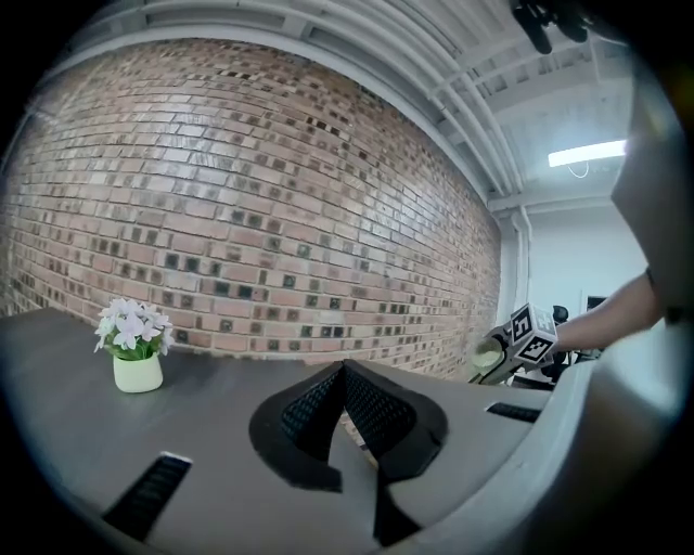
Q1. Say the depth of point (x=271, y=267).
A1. approx. 541 millimetres

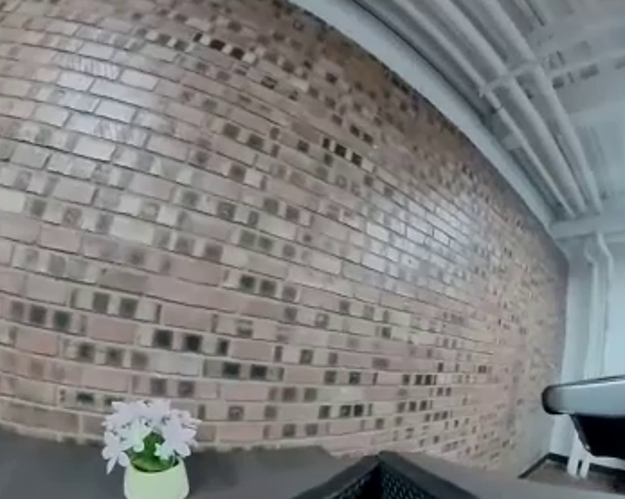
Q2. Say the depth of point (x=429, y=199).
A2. approx. 1191 millimetres

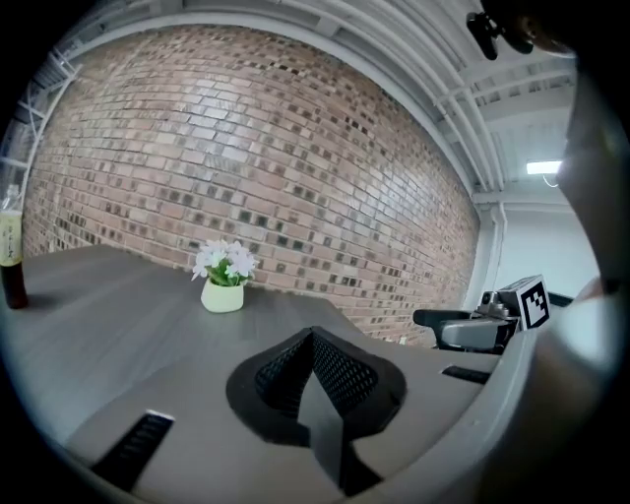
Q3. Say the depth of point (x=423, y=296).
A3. approx. 1214 millimetres

